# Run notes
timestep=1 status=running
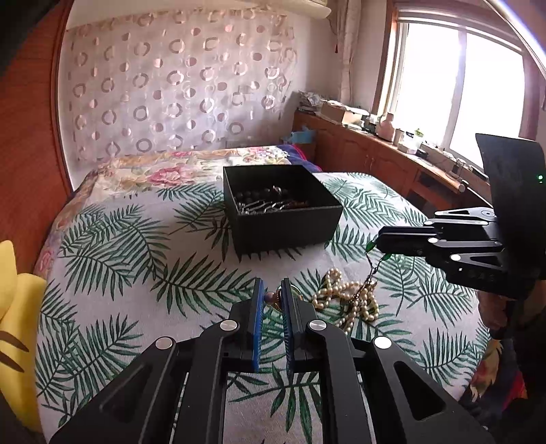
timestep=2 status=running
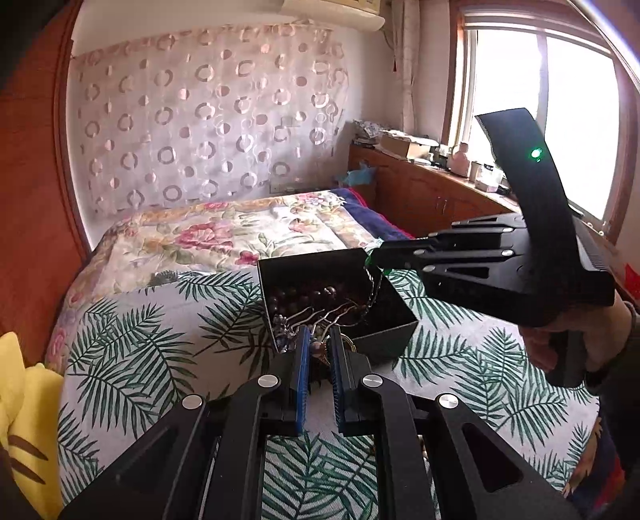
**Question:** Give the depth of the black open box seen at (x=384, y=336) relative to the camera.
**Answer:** 20.0 cm

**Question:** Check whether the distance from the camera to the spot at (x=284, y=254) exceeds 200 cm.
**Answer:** nope

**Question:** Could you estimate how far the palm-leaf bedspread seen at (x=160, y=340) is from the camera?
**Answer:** 23.0 cm

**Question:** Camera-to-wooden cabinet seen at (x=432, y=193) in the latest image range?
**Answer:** 142.9 cm

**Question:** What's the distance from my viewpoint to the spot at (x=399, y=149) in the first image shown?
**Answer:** 123.3 cm

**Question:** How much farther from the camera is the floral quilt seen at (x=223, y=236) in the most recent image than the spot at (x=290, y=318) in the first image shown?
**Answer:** 91.7 cm

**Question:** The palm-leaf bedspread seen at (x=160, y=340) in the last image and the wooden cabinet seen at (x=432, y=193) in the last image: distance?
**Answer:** 162.6 cm

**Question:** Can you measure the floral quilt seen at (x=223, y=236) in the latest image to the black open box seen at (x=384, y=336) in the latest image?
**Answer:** 95.5 cm

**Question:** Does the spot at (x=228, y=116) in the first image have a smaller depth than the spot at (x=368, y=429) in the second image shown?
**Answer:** nope

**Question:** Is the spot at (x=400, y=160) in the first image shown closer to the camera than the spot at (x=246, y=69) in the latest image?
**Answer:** yep

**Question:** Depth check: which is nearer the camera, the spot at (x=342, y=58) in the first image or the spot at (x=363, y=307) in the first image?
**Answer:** the spot at (x=363, y=307) in the first image

